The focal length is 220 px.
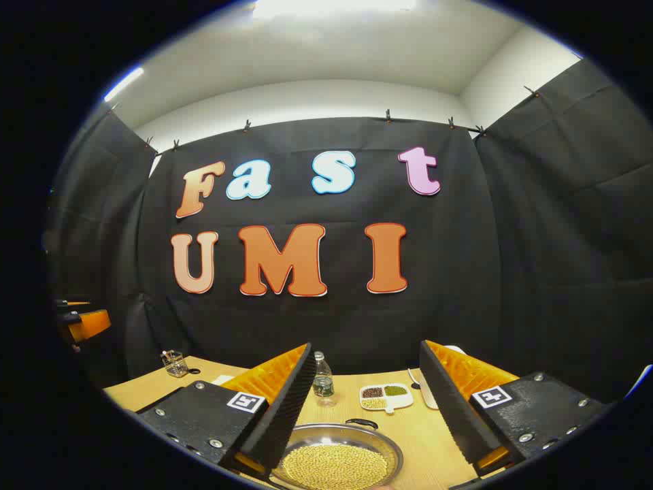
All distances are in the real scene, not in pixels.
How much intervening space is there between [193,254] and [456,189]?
126.4 cm

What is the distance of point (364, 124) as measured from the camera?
3.175 feet

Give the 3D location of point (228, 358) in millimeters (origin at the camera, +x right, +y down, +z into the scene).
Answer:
(-465, 555, 776)

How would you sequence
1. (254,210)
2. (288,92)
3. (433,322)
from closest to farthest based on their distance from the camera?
(433,322) → (254,210) → (288,92)

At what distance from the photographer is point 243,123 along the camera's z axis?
3.486 ft

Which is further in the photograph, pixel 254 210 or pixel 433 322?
pixel 254 210

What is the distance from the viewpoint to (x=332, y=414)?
42.6cm

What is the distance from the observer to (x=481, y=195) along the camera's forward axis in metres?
0.838

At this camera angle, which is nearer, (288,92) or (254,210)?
(254,210)

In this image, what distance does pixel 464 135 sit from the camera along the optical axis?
3.112 feet

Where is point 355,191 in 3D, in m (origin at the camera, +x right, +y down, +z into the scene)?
(0.115, -0.253, 0.878)

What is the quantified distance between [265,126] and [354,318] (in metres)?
1.156

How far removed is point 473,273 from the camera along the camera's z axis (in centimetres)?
76.2

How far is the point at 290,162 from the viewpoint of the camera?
92.9 centimetres

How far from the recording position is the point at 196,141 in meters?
0.929

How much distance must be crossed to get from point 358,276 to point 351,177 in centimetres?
47.2

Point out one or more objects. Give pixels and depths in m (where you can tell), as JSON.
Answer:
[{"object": "pot", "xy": [338, 459]}, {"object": "small glass container", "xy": [175, 363]}, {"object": "dark handle", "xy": [362, 422]}, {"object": "white utensil", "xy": [427, 390]}, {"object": "tabletop", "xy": [137, 387]}, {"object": "bottle", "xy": [324, 377], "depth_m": 0.478}]

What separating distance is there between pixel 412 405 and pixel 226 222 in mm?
1022
